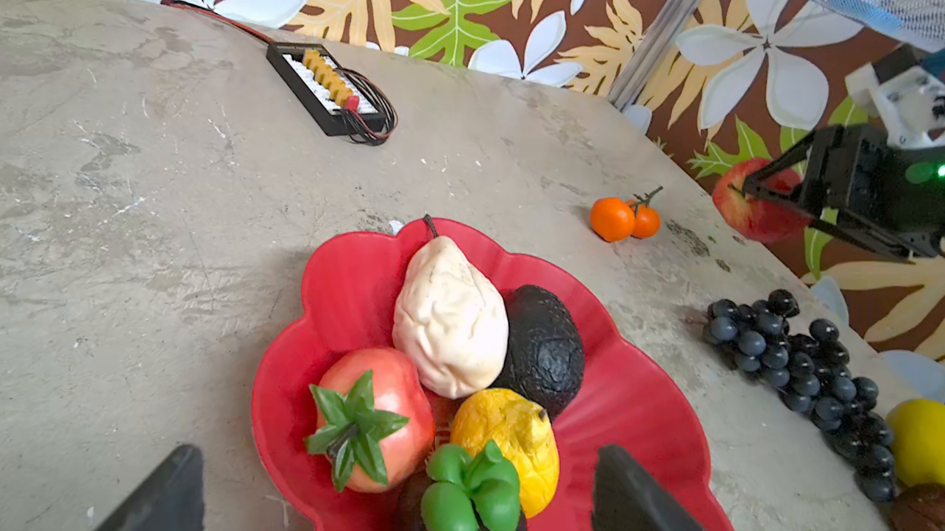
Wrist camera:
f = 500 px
Prompt: Measuring sideways from the red flower-shaped fruit bowl at pixel (630, 407), which edge of the frame, right or left, could a ruler reach only in the longest distance?
Response: left

Prompt: After a left-right mirror of this image, would the dark round fruit at pixel (752, 343) sit in the right or left half?
Response: left

Prompt: To approach the dark round fruit at pixel (752, 343) from its side facing away from the gripper, should you come in from the left or right, in the camera's view?
Response: right

